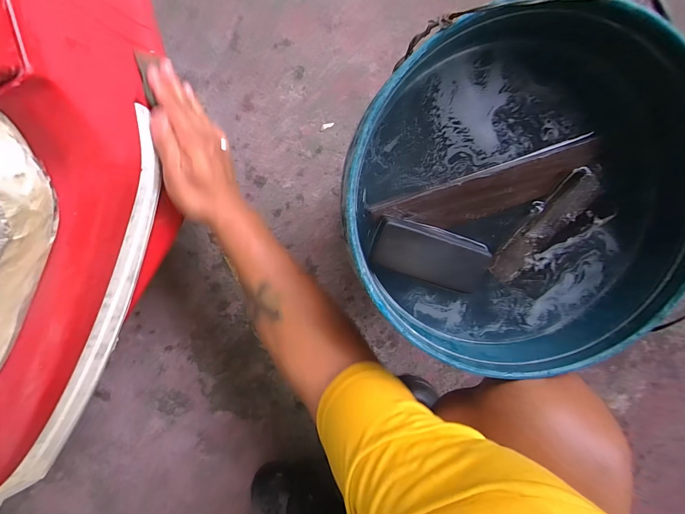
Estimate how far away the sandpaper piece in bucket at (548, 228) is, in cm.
31.8
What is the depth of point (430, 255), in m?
0.30
